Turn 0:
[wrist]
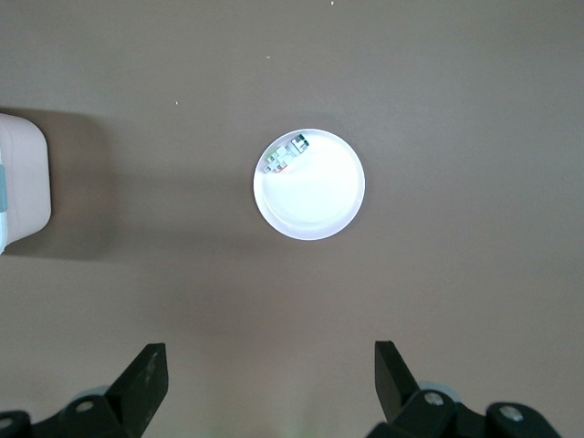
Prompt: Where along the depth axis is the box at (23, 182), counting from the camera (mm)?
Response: 526

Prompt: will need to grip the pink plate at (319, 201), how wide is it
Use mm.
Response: 186

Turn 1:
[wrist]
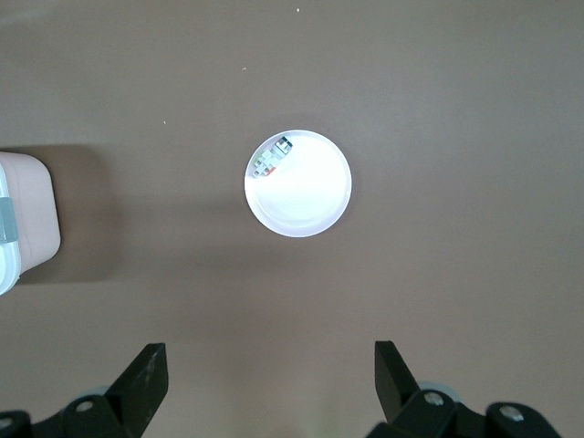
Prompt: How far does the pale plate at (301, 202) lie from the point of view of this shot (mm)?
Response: 629

